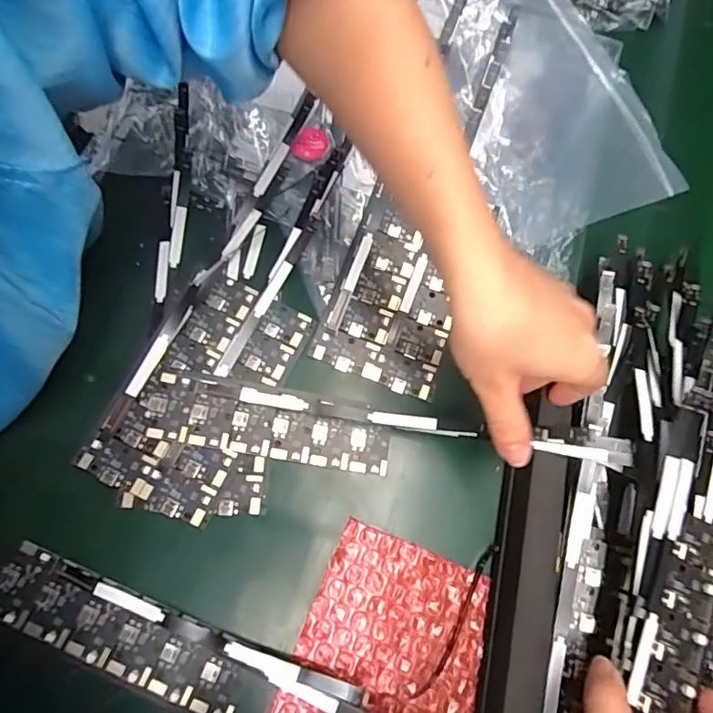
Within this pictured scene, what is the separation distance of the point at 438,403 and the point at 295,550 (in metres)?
0.115

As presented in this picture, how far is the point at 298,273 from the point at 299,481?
12.4 centimetres

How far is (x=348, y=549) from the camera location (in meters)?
0.290

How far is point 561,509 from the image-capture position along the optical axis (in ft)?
0.912

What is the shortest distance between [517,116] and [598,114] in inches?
2.40

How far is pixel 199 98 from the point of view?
1.112ft

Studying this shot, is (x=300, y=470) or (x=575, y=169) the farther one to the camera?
(x=575, y=169)

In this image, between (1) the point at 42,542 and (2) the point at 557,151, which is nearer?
(1) the point at 42,542

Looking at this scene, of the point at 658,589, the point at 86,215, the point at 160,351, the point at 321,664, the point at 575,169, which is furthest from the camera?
the point at 575,169

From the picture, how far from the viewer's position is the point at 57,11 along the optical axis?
165 millimetres

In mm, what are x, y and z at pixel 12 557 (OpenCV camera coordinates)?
(-175, 102, 274)

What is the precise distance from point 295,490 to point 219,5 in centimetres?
22.4

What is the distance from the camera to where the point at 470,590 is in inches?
11.39

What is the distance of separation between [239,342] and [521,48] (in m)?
0.296

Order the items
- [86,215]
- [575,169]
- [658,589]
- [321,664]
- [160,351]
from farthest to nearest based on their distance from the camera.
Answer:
[575,169]
[160,351]
[321,664]
[658,589]
[86,215]

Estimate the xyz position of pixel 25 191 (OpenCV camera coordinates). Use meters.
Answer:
(-0.119, -0.059, 0.193)

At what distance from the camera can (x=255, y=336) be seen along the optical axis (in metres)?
0.318

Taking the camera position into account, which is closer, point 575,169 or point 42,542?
point 42,542

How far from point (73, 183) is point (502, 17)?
13.22 inches

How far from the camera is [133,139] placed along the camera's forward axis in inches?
13.67

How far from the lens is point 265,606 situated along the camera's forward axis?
11.06 inches

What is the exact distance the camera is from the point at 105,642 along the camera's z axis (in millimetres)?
268

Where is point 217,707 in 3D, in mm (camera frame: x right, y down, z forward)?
(-68, 173, 265)
